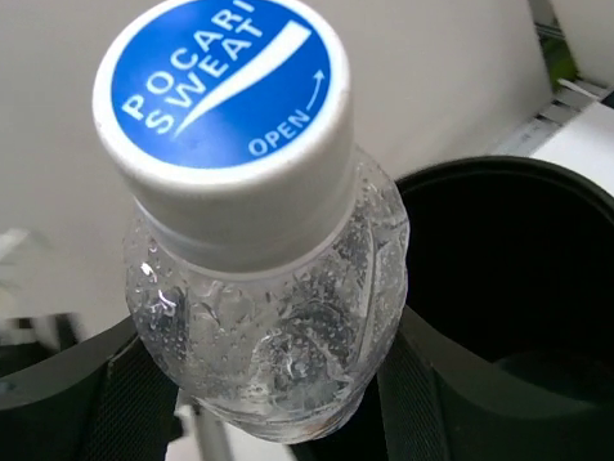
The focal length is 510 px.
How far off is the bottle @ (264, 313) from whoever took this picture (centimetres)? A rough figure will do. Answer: ~8 centimetres
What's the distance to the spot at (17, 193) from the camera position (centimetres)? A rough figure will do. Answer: ~53 centimetres
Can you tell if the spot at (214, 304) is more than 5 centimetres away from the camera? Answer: yes
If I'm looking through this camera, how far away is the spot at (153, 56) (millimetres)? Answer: ~68 millimetres
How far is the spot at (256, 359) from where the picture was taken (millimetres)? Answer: ~86 millimetres
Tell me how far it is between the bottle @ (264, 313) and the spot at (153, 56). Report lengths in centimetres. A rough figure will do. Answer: ~4 centimetres
